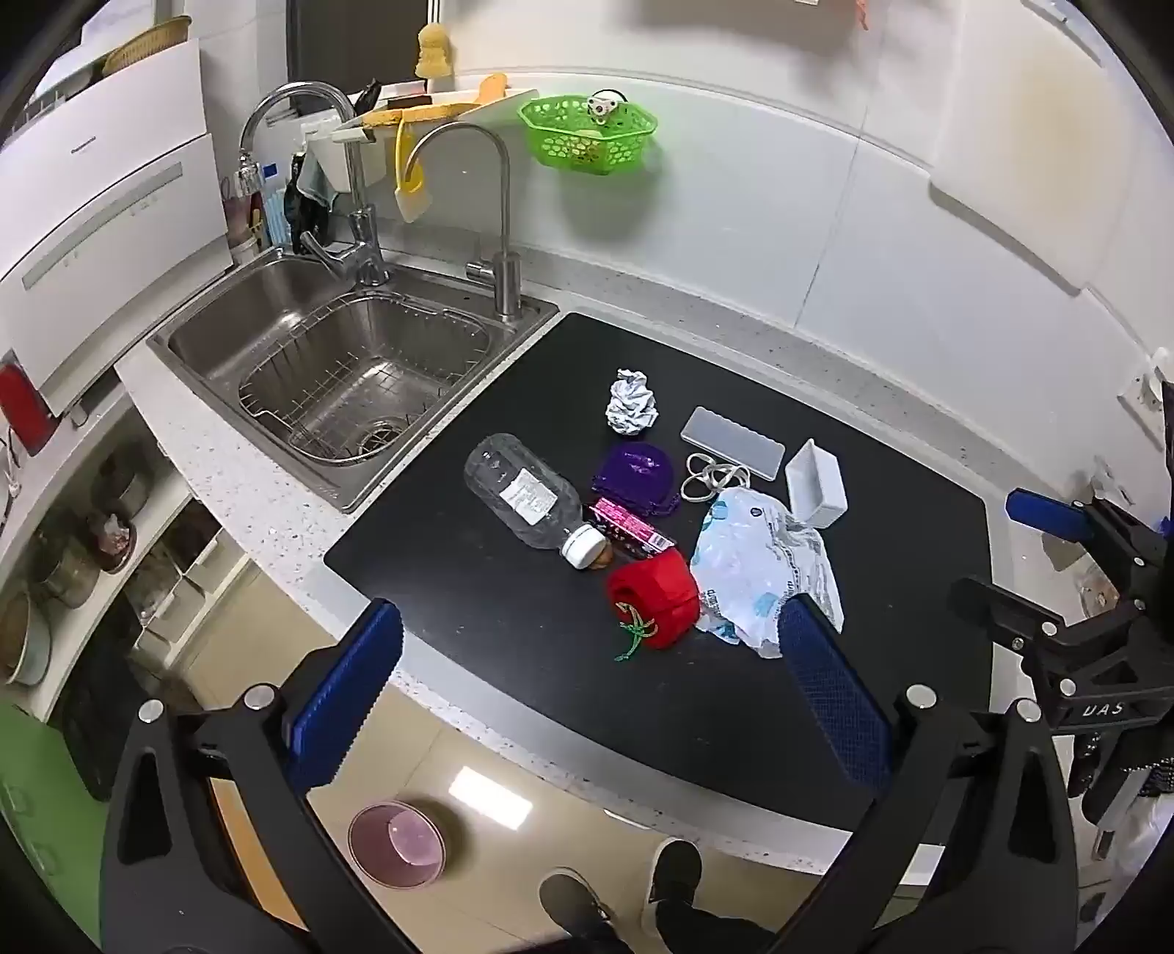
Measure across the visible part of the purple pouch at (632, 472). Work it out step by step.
Physical size ≈ 7.8 cm
Edges: (606, 458), (679, 498)
Apparent size = √((679 − 606)² + (498 − 458)²) = 83 px
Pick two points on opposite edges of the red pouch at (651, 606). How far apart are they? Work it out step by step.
Physical size ≈ 6.5 cm
Edges: (639, 561), (663, 648)
Apparent size = √((663 − 639)² + (648 − 561)²) = 90 px
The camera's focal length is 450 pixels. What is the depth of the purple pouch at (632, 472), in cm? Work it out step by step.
Depth = focal length × physical size ÷ apparent size = 450 × 7.8 ÷ 83 = 42.3 cm
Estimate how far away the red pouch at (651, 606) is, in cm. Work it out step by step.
Depth = focal length × physical size ÷ apparent size = 450 × 6.5 ÷ 90 = 32.5 cm
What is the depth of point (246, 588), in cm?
109.2
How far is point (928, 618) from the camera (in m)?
0.34
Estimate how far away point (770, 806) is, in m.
0.24
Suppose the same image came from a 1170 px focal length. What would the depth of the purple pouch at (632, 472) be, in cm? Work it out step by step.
Depth = focal length × physical size ÷ apparent size = 1170 × 7.8 ÷ 83 = 110.0 cm
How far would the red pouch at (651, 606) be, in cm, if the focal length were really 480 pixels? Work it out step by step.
Depth = focal length × physical size ÷ apparent size = 480 × 6.5 ÷ 90 = 34.7 cm
